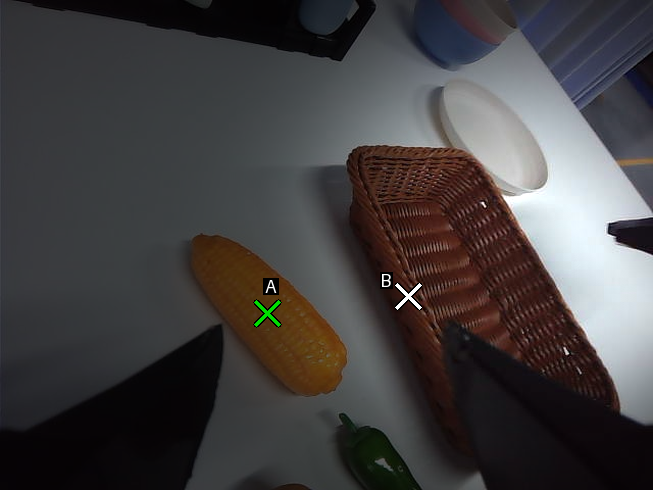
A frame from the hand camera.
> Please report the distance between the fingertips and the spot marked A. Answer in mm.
170 mm
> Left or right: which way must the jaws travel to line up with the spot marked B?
right
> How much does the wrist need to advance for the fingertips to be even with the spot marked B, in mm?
195 mm
